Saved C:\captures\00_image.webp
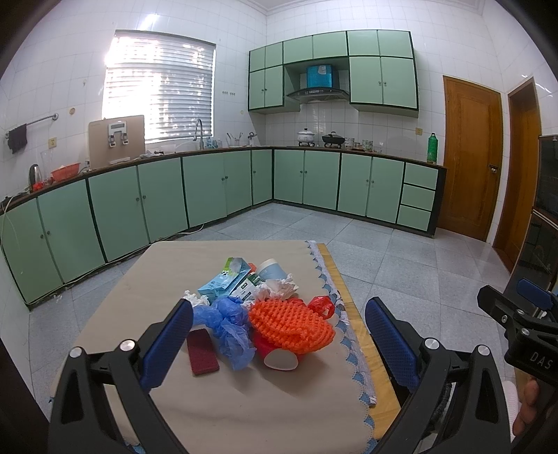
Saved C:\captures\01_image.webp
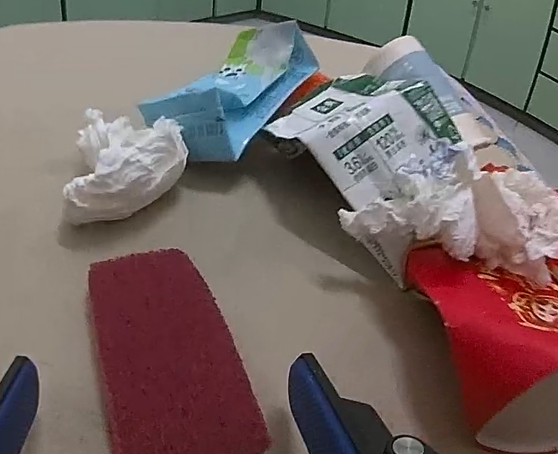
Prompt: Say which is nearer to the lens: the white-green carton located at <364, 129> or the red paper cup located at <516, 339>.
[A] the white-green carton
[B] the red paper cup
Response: [B] the red paper cup

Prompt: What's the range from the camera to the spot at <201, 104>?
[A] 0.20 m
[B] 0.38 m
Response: [A] 0.20 m

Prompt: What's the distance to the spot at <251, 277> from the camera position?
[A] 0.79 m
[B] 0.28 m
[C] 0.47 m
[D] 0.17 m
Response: [D] 0.17 m

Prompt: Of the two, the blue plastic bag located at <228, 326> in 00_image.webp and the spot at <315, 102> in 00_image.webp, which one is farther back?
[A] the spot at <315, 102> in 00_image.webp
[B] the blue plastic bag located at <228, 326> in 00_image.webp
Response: [A] the spot at <315, 102> in 00_image.webp

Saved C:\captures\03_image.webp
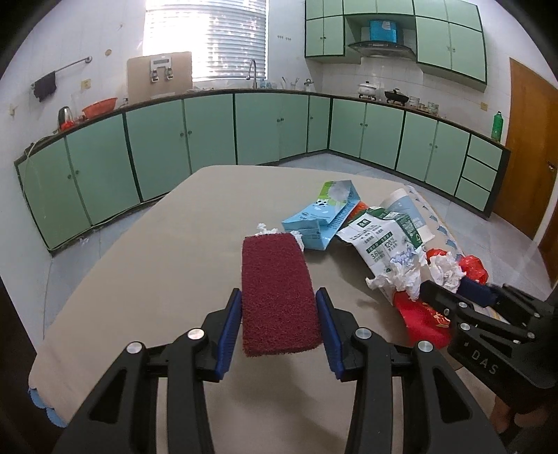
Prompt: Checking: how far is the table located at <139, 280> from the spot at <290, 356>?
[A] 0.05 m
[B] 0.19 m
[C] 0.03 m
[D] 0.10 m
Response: [B] 0.19 m

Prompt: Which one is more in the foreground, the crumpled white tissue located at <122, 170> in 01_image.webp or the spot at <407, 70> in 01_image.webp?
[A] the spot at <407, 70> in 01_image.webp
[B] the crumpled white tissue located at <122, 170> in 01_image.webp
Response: [B] the crumpled white tissue located at <122, 170> in 01_image.webp

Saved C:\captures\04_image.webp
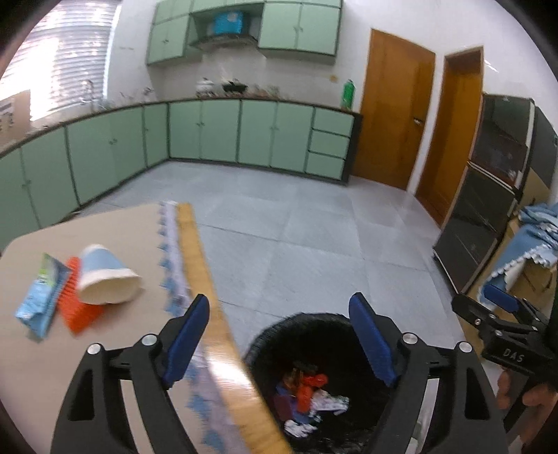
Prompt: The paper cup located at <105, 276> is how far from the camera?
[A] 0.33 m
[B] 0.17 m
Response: [B] 0.17 m

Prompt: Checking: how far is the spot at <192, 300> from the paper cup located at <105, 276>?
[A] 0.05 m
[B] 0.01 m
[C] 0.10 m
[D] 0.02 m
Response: [C] 0.10 m

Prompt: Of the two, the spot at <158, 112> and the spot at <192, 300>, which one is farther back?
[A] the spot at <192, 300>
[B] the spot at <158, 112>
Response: [B] the spot at <158, 112>

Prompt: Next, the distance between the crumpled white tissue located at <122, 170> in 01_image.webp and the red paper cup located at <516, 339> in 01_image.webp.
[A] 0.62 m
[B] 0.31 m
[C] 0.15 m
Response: [C] 0.15 m

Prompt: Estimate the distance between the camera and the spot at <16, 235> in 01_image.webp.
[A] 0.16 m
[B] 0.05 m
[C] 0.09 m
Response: [A] 0.16 m

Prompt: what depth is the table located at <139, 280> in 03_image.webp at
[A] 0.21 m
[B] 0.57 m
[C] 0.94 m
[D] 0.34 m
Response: [A] 0.21 m

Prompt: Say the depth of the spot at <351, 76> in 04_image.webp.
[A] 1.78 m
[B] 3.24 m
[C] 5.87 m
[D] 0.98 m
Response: [A] 1.78 m

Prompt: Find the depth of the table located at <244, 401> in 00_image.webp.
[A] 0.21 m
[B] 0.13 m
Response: [A] 0.21 m

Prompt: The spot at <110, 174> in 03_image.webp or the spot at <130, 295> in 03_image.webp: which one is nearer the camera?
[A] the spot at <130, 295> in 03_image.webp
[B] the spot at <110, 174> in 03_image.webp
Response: [A] the spot at <130, 295> in 03_image.webp

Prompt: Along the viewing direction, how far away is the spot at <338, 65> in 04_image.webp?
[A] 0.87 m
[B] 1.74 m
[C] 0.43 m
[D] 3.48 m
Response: [B] 1.74 m

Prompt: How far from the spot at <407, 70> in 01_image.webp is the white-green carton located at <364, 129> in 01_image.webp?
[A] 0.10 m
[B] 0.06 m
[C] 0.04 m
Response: [B] 0.06 m

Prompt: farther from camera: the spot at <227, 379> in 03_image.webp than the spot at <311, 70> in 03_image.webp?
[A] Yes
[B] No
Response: [B] No

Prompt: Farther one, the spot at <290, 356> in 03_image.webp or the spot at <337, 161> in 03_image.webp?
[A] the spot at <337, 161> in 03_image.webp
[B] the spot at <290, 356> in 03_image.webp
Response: [A] the spot at <337, 161> in 03_image.webp

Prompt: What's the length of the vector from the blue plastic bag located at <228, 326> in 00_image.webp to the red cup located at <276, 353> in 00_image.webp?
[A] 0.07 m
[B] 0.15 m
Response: [A] 0.07 m

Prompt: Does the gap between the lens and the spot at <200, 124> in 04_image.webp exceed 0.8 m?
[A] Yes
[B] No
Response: [A] Yes

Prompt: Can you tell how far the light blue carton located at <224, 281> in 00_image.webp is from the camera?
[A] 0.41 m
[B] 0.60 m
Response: [A] 0.41 m

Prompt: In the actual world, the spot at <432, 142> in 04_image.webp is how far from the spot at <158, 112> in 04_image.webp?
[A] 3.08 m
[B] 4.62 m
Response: [A] 3.08 m

